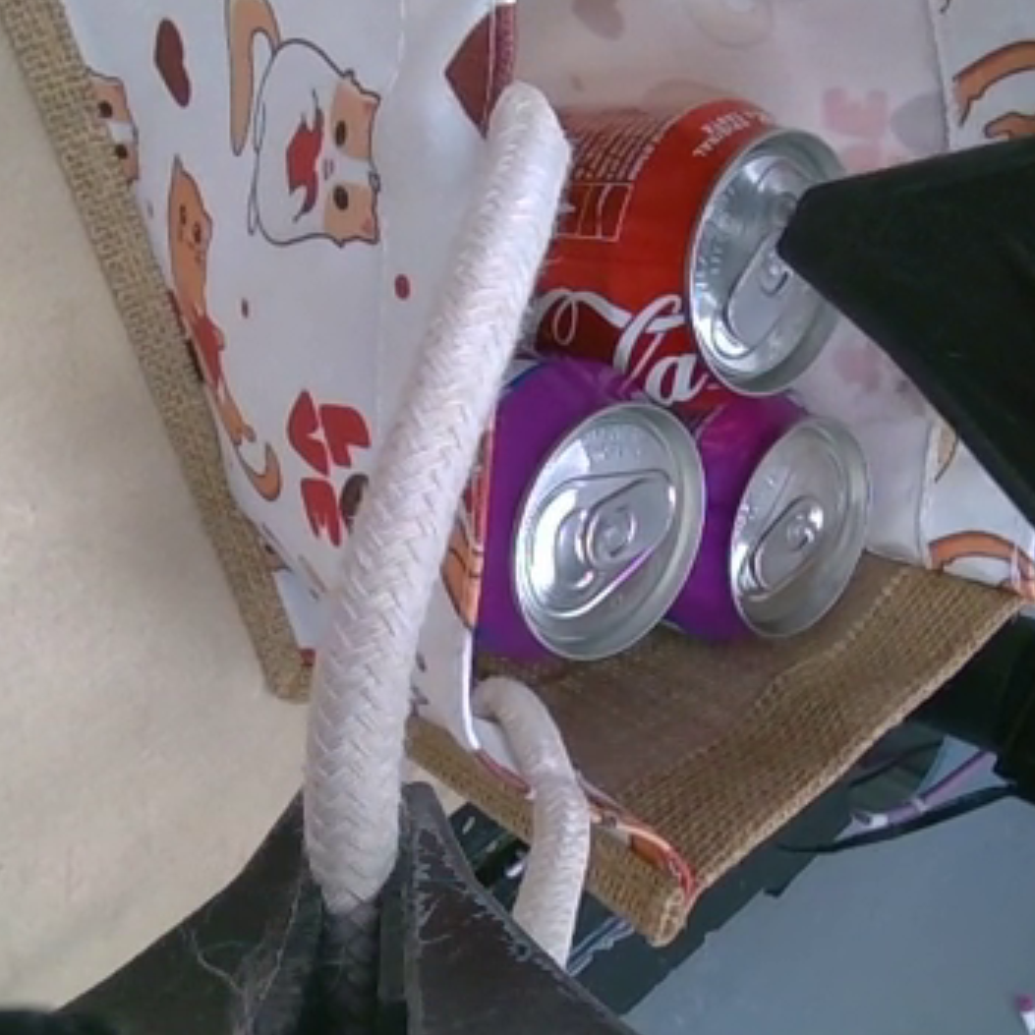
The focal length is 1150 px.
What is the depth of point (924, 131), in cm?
24.6
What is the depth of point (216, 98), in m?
0.197
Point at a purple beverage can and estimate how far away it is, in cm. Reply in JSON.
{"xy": [600, 488], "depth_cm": 22.9}
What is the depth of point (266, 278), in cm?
20.0
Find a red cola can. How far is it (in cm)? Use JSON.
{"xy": [670, 287], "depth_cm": 22.7}
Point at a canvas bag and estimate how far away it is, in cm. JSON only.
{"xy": [263, 81], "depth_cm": 18.0}
